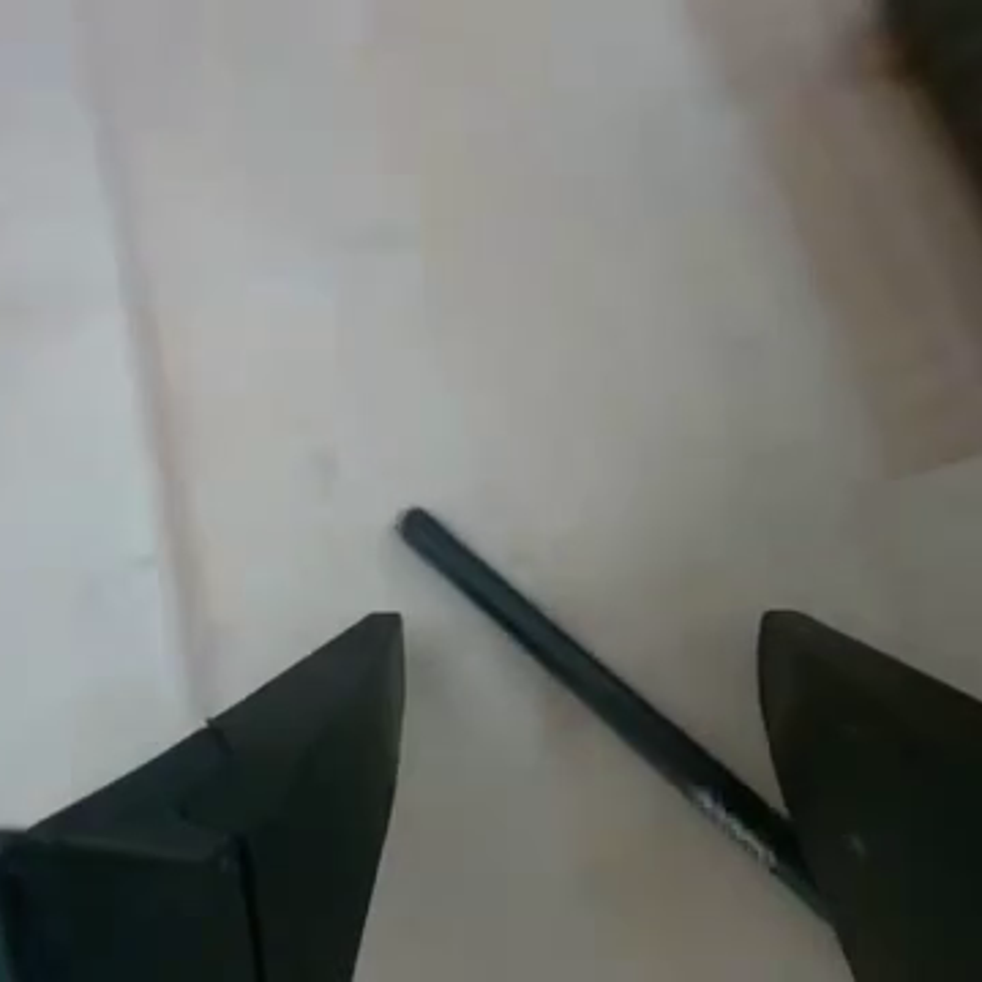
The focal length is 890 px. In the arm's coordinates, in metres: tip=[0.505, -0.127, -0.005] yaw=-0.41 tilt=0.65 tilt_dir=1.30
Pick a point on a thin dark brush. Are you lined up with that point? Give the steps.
Thin dark brush: pixel (590, 683)
Spot straight below the gripper: (595, 653)
Offset right in the picture: about -0.001 m
Offset up in the picture: about -0.004 m
Picture right, in the arm's axes = (cos(yaw), sin(yaw)) = (cos(-0.41), sin(-0.41)) = (0.917, -0.399)
Picture up, in the arm's axes = (-sin(yaw), cos(yaw)) = (0.399, 0.917)
Move = offset right * picture right + offset up * picture up = -0.001 * (0.917, -0.399) + (-0.004) * (0.399, 0.917) = (-0.003, -0.003) m
New position = tip + move = (0.505, -0.127) + (-0.003, -0.003) = (0.502, -0.130) m
Length of the move = sqrt((-0.003)^2 + (-0.003)^2) = 0.004 m
Lined up (within 0.02 m)? 0.004 < 0.02, so yes
